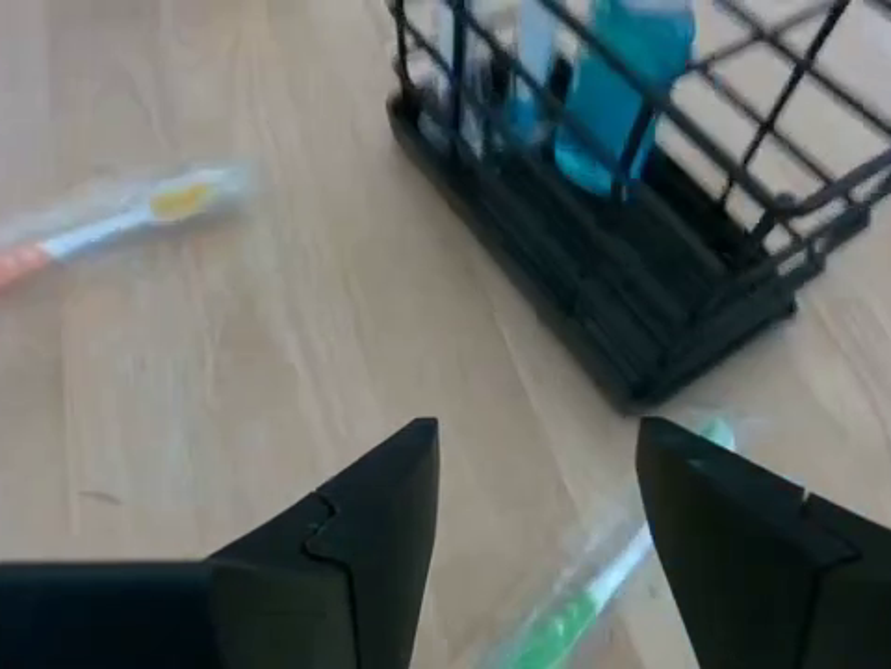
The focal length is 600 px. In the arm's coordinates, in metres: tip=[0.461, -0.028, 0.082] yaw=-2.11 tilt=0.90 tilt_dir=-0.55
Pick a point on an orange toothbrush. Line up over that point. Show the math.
Orange toothbrush: pixel (51, 251)
Going straight down, the gripper lands at: (513, 537)
Offset right in the image ≈ -0.162 m
Offset up in the image ≈ 0.093 m
Image right, in the arm's axes = (cos(yaw), sin(yaw)) = (cos(-2.11), sin(-2.11)) = (-0.513, -0.858)
Image up, in the arm's axes = (-sin(yaw), cos(yaw)) = (0.858, -0.513)
Move = offset right * image right + offset up * image up = -0.162 * (-0.513, -0.858) + 0.093 * (0.858, -0.513) = (0.163, 0.091) m
New position = tip + move = (0.461, -0.028) + (0.163, 0.091) = (0.624, 0.063) m
Distance to move = sqrt(0.163^2 + 0.091^2) = 0.187 m
Lined up before moving (within 0.02 m)? 0.187 >= 0.02, so no
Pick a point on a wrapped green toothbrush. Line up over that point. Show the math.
Wrapped green toothbrush: pixel (585, 593)
Going straight down, the gripper lands at: (513, 537)
Offset right in the image ≈ 0.020 m
Offset up in the image ≈ -0.016 m
Image right, in the arm's axes = (cos(yaw), sin(yaw)) = (cos(-2.11), sin(-2.11)) = (-0.513, -0.858)
Image up, in the arm's axes = (-sin(yaw), cos(yaw)) = (0.858, -0.513)
Move = offset right * image right + offset up * image up = 0.020 * (-0.513, -0.858) + (-0.016) * (0.858, -0.513) = (-0.024, -0.009) m
New position = tip + move = (0.461, -0.028) + (-0.024, -0.009) = (0.437, -0.037) m
Distance to move = sqrt((-0.024)^2 + (-0.009)^2) = 0.026 m
Lined up before moving (within 0.02 m)? 0.026 >= 0.02, so no
